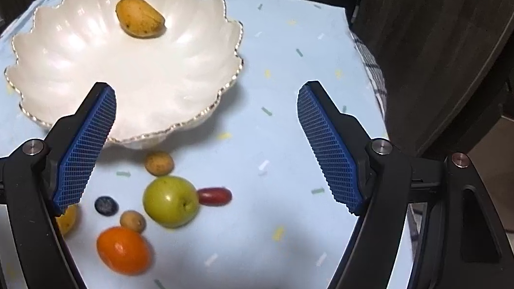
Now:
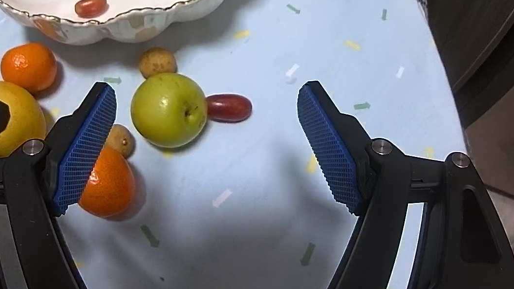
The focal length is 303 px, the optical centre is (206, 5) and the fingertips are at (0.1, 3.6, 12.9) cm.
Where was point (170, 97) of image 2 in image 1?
[172, 195]
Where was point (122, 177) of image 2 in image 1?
[136, 246]
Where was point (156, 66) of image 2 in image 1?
[158, 167]
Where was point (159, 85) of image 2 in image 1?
[164, 186]
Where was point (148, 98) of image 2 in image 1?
[155, 195]
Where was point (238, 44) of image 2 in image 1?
[221, 144]
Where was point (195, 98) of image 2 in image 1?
[190, 194]
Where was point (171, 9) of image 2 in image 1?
[170, 130]
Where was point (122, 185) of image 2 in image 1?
[140, 254]
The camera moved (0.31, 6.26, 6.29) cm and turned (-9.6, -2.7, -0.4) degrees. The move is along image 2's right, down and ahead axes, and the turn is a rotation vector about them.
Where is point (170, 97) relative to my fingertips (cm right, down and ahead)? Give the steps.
Same point in image 1: (172, 195)
Lens distortion: too large to triangulate
Estimated depth ~ 16.6 cm
Right of the camera ~ -2.0 cm
Down from the camera ~ 5.3 cm
Offset = (right, down, depth) - fingertips = (-2.0, 5.3, 16.6) - (0.1, 3.6, 12.9) = (-2.1, 1.7, 3.7) cm
Is that point where the fingertips would close? no
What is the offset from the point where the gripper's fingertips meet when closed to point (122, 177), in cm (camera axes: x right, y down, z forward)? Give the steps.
Same point in image 1: (136, 246)
Lens distortion: too large to triangulate
Estimated depth ~ 13.9 cm
Right of the camera ~ -4.5 cm
Down from the camera ~ 9.2 cm
Offset = (right, down, depth) - fingertips = (-4.5, 9.2, 13.9) - (0.1, 3.6, 12.9) = (-4.6, 5.6, 1.0) cm
Is that point where the fingertips would close? no
